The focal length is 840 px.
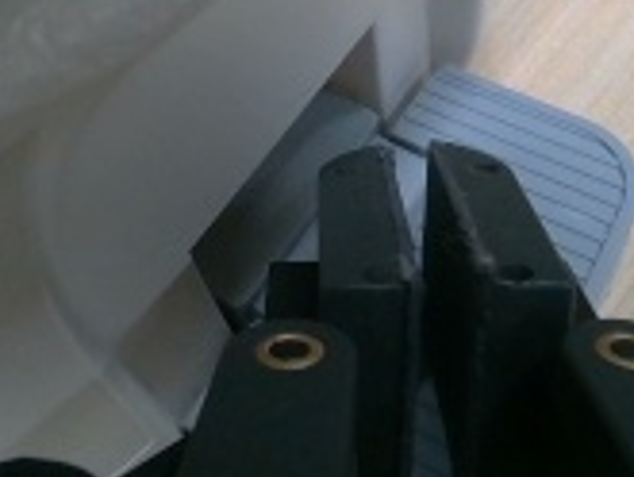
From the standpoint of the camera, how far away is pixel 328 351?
67 mm

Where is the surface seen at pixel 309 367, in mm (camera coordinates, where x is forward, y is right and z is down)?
(66, -1, 10)

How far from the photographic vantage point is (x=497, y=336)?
2.76 inches

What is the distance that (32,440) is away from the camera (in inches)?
2.98

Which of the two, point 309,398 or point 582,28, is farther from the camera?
point 582,28

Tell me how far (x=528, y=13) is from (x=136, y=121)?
0.355 ft

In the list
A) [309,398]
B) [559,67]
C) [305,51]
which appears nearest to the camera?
[309,398]

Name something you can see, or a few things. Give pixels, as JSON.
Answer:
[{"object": "grey foot pedal", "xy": [528, 171]}]

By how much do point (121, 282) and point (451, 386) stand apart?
0.106 ft

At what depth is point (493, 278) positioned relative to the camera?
0.069 meters

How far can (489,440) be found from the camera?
2.91 inches

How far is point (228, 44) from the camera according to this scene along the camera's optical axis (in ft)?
0.233

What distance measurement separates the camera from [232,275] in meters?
0.103

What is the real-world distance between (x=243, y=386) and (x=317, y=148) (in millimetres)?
50

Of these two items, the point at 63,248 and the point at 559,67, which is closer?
the point at 63,248

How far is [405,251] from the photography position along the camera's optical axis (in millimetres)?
79

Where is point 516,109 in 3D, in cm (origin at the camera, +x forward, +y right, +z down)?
(11.6, 2.8, -1.8)

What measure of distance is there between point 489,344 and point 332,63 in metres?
0.038
